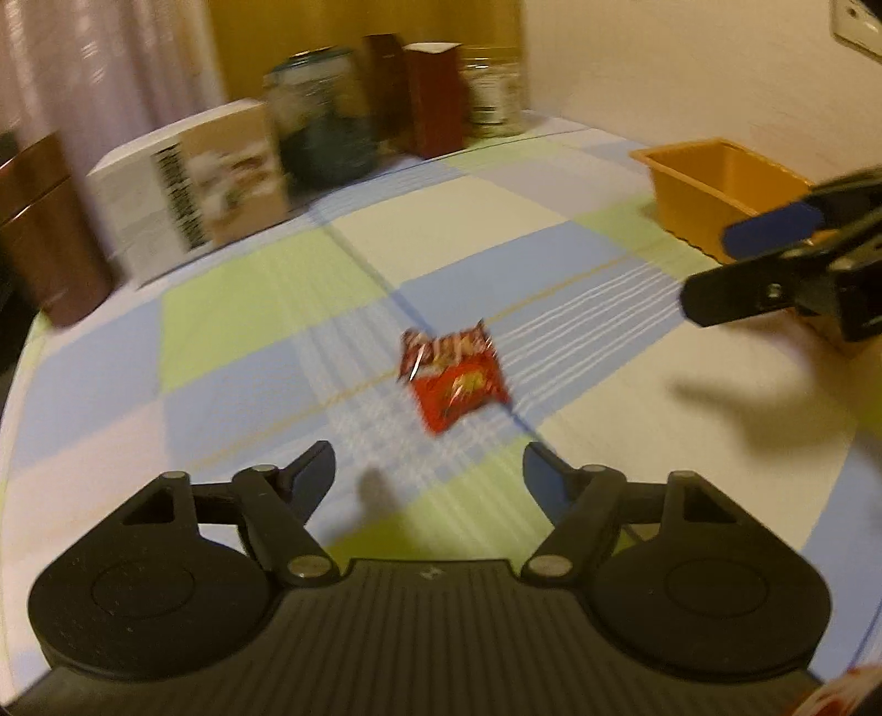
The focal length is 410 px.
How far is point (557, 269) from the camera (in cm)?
29.0
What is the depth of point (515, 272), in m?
0.29
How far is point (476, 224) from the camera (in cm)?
35.1
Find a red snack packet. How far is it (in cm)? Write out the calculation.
Location: (455, 374)
Opposite edges: (411, 387), (495, 350)
Size in pixels = √((495 − 411)² + (387 − 350)²) = 92 px
Physical size ≈ 5.0 cm
Distance from the camera = focal length × physical size / size in pixels = 410 × 5.0 / 92 = 22.3 cm
